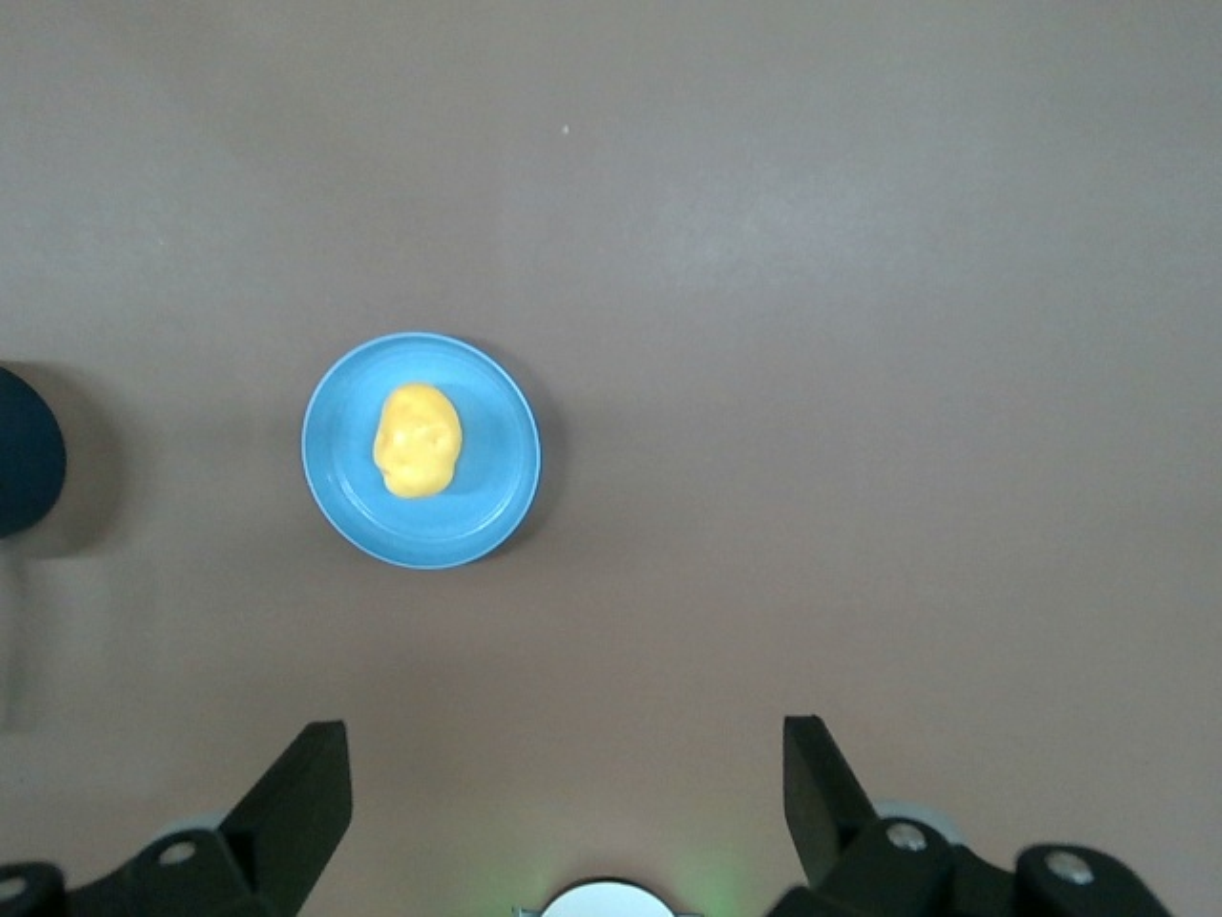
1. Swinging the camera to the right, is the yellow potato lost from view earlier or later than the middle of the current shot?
Earlier.
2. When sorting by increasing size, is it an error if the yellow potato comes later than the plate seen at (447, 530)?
Yes.
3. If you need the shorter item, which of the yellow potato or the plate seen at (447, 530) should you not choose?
The plate.
